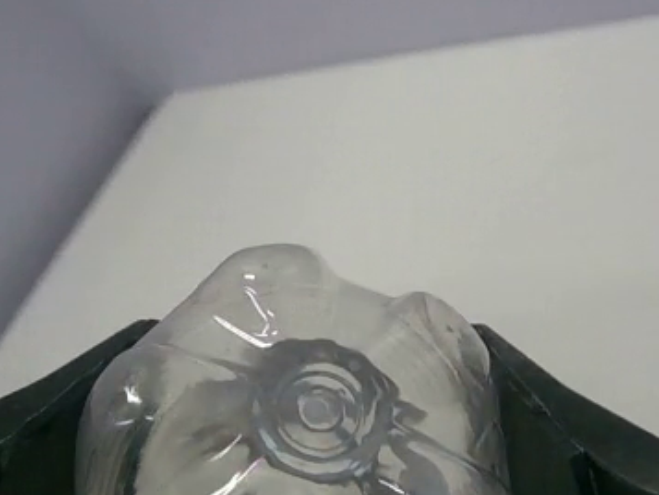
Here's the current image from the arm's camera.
camera range to the surface at column 346, row 475	95mm
range the surface at column 50, row 72 to the surface at column 445, row 89	513mm
the surface at column 447, row 36 distance from viewpoint	642mm
the surface at column 154, row 425–the surface at column 447, row 36 distance	596mm
the surface at column 50, row 72 z distance from camera	881mm
